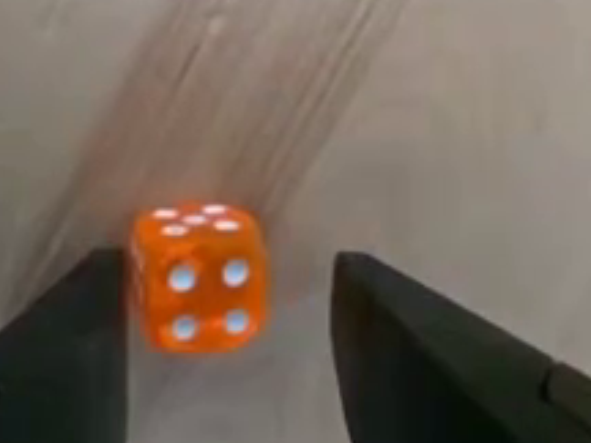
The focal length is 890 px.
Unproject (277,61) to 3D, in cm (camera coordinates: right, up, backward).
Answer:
(-0.2, 1.9, -10.3)

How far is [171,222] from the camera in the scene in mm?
102

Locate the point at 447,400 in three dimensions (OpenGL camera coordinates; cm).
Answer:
(1.2, -1.5, -7.9)

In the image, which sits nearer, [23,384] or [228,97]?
[23,384]

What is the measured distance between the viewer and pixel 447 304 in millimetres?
94

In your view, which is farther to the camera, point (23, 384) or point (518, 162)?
point (518, 162)

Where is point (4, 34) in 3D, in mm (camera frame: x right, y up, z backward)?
(-31, 20, -92)

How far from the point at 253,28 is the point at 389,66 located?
0.018 metres

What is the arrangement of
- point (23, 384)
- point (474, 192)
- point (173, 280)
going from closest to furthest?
point (23, 384) < point (173, 280) < point (474, 192)

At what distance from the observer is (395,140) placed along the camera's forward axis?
0.111m

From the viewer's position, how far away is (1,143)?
0.314 ft

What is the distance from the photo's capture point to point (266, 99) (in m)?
0.104

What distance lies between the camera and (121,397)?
9.1cm

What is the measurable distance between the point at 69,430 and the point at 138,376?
4.3 centimetres

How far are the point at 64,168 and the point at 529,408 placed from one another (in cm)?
5.5

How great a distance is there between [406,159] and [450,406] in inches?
1.61

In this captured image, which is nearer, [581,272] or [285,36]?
[285,36]

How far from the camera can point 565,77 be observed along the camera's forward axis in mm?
116

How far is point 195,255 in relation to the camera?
0.097 metres

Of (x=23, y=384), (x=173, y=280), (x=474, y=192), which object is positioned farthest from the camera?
(x=474, y=192)

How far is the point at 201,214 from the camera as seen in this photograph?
0.103 m

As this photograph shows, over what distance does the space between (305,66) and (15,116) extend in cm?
3.4
